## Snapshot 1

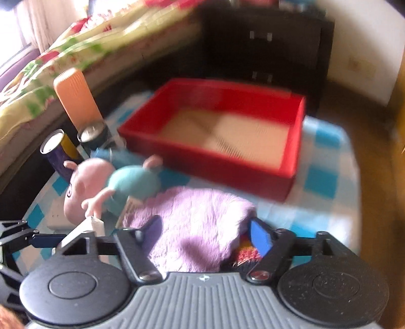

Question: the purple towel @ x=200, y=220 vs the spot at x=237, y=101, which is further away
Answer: The spot at x=237, y=101

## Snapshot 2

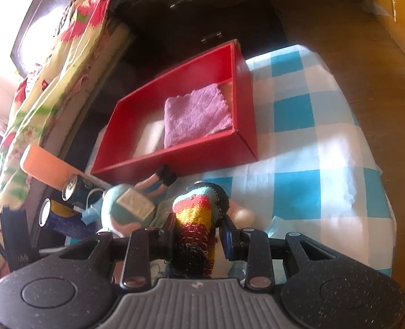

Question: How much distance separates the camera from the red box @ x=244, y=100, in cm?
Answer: 26.0 cm

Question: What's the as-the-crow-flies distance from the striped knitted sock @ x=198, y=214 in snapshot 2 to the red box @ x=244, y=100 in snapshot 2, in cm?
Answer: 19.0 cm

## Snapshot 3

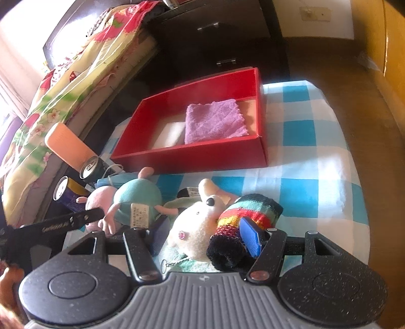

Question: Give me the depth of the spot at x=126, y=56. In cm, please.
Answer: 58.0 cm

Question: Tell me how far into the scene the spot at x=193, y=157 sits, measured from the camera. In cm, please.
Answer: 28.2 cm

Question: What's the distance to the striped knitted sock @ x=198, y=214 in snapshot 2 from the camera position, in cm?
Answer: 11.6 cm

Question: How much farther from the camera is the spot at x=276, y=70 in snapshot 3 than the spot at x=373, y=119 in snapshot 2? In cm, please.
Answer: 25.5 cm

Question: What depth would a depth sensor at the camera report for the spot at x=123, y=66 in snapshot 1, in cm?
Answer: 46.0 cm

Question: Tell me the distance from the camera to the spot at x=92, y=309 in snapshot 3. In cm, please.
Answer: 3.5 cm

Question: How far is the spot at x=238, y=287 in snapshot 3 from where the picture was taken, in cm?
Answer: 5.1 cm

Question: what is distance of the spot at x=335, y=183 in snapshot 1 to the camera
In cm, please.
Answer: 24.7 cm

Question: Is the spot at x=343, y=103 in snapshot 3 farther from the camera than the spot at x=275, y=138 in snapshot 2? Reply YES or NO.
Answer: YES

